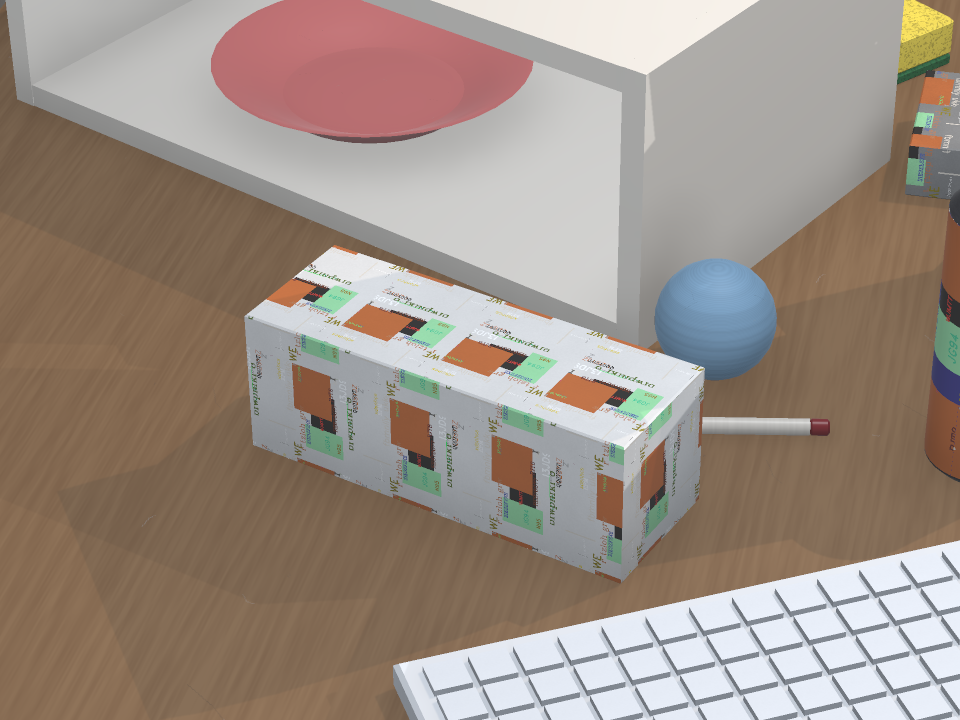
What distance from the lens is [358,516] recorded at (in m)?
1.19

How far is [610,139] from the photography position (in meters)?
1.43

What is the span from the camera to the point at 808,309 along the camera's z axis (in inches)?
51.93

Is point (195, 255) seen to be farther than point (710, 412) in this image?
Yes

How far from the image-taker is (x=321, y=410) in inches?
46.93

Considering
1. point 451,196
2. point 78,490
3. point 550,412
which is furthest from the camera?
point 451,196

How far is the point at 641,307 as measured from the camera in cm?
127.3

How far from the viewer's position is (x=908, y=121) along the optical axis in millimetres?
1473

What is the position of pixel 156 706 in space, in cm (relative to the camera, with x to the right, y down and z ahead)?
(-12.9, 13.9, 108.3)

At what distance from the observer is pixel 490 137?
1.44 m

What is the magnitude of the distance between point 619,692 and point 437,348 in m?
0.18

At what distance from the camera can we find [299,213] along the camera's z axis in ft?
4.58

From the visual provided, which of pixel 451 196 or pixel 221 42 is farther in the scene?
pixel 221 42

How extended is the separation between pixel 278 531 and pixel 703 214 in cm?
26.7

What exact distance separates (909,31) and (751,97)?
24.3cm

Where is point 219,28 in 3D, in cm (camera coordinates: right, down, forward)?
(-14.8, -18.9, 154.3)

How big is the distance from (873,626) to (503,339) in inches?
8.03
